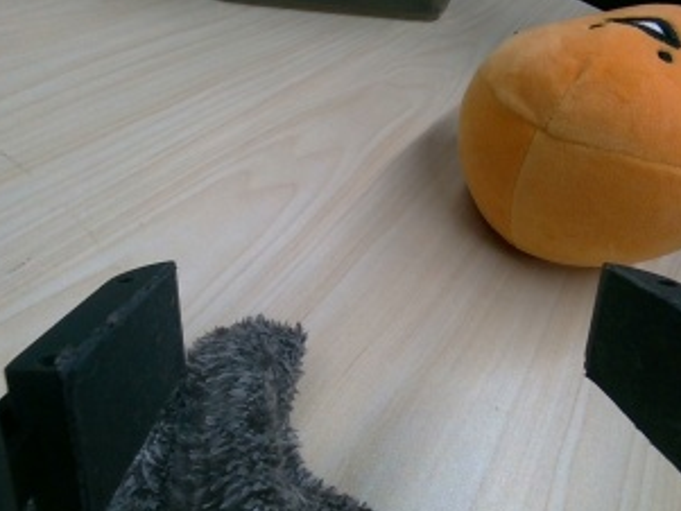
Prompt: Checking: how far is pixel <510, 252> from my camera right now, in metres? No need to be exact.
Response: 0.24 metres or so.

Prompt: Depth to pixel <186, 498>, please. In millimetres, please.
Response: Around 110 millimetres.

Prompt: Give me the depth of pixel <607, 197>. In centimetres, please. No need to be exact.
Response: Depth: 18 centimetres.

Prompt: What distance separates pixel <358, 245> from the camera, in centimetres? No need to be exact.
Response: Pixel <358, 245> sits about 22 centimetres away.

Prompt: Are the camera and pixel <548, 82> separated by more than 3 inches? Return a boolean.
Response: true

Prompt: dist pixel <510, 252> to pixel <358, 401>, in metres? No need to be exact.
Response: ~0.11 metres

